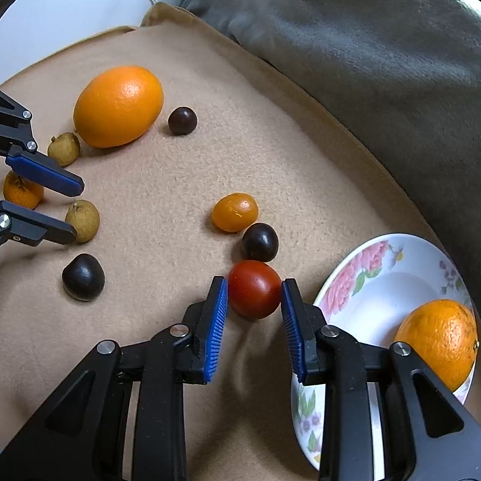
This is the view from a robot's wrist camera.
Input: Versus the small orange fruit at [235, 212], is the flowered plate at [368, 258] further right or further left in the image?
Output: Right
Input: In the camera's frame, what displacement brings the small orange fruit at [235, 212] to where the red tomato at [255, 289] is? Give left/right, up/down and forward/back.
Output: Right: 11 mm, down: 39 mm, back: 27 mm
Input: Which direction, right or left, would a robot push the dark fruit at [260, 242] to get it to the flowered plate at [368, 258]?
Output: Right
